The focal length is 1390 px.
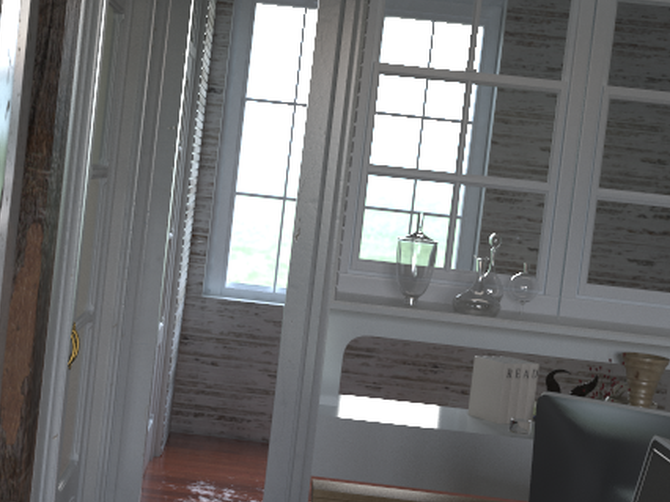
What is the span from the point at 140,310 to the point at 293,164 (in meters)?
3.98

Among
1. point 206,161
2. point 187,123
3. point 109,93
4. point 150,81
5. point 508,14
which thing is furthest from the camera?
point 206,161

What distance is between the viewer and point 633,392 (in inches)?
171

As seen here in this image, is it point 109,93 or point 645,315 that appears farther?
point 645,315

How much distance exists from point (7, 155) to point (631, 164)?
2659 millimetres

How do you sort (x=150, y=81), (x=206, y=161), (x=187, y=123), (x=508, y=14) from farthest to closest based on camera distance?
1. (x=206, y=161)
2. (x=187, y=123)
3. (x=508, y=14)
4. (x=150, y=81)

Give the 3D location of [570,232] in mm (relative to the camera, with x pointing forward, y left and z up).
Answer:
(4568, -749, 61)

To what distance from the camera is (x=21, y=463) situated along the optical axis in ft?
8.52

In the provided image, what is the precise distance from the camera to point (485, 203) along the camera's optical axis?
458cm

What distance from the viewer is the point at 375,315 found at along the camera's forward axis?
4416 mm

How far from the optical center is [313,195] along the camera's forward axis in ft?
13.7

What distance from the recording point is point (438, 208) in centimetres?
457

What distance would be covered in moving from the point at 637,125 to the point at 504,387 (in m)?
0.95

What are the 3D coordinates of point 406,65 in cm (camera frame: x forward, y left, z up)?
(451, -23, 60)

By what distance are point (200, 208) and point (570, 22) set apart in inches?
147

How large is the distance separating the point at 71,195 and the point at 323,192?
1422 mm

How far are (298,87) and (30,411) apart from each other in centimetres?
556

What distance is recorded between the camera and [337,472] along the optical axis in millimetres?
4252

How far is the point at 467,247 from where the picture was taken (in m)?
4.59

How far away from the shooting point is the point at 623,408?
2.65 m

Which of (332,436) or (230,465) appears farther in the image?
(230,465)

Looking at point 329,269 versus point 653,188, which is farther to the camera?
point 653,188

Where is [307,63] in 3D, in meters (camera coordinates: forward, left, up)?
(8.06, 0.16, 1.08)
